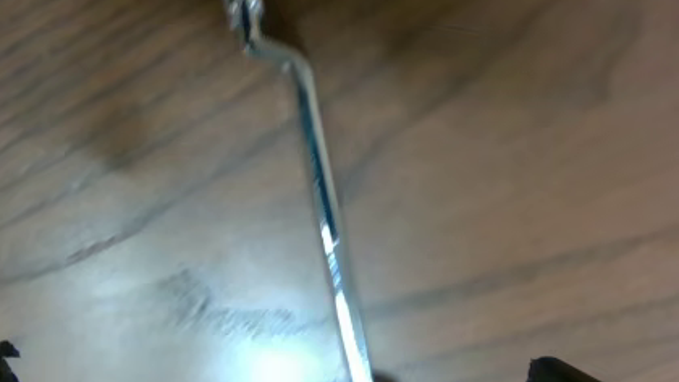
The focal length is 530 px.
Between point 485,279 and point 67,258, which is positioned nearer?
point 67,258

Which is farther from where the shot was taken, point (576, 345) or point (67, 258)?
point (576, 345)

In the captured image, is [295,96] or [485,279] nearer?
[295,96]

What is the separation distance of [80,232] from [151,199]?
22mm

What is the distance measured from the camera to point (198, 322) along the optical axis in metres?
0.150

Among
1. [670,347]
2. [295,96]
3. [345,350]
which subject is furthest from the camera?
[670,347]

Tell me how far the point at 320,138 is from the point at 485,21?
5.0 centimetres

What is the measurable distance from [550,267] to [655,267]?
0.112ft

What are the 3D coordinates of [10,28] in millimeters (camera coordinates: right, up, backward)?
(-78, 39, -116)

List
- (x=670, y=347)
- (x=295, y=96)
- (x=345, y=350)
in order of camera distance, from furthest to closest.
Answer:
(x=670, y=347)
(x=345, y=350)
(x=295, y=96)

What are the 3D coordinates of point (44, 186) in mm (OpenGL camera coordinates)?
(-78, 1, -129)

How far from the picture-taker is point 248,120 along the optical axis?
134 millimetres

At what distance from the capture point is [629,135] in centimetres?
15.7

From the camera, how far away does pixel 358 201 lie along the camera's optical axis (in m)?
0.147

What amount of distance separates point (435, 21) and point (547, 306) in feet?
0.309

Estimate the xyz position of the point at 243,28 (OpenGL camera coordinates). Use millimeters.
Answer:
(-24, 40, -127)

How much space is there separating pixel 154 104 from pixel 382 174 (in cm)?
6.3

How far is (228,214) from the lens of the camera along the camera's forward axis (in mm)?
141

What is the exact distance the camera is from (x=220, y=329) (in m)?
0.152

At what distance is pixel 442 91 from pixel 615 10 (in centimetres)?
4.7

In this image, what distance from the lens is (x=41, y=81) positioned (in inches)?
4.76

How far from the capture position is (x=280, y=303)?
153 millimetres

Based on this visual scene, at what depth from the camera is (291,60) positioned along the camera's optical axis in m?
0.132
